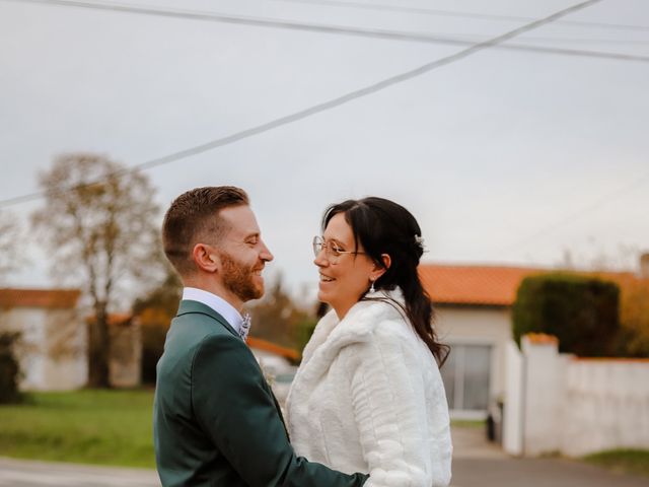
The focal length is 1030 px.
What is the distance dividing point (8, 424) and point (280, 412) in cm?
3003

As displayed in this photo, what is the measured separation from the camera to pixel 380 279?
332 cm

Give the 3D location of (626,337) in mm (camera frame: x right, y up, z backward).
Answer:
(7861, -2444, -26891)

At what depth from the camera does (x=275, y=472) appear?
2.72 meters

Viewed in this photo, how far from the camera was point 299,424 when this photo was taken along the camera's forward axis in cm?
306

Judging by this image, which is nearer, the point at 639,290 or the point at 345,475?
the point at 345,475

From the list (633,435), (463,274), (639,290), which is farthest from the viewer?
(463,274)

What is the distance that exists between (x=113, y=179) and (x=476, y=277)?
16.5 metres

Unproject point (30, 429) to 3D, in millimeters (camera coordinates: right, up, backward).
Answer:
(-8143, -5161, -28625)

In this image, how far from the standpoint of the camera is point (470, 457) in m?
20.4

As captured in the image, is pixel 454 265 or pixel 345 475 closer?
pixel 345 475

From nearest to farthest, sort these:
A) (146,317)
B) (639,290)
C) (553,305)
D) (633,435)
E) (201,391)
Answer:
(201,391) < (633,435) < (553,305) < (639,290) < (146,317)

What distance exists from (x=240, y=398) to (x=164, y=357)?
0.30 metres

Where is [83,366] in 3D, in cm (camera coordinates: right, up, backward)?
(-1513, -774, -6481)

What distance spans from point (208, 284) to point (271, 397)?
15.3 inches

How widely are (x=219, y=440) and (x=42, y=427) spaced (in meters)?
28.3

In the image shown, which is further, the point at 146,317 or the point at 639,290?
the point at 146,317

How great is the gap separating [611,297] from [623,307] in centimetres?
613

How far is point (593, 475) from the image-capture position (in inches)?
642

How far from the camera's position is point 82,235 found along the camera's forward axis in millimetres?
46281

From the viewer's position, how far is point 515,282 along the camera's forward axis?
40.6 m

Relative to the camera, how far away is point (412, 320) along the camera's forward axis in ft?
10.4

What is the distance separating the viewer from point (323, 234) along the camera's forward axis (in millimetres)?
3340
